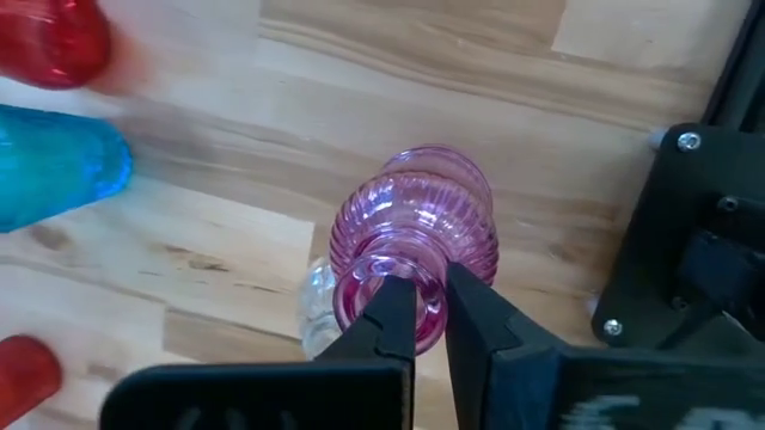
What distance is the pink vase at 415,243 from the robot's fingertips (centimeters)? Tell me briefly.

1.2 centimeters in a straight line.

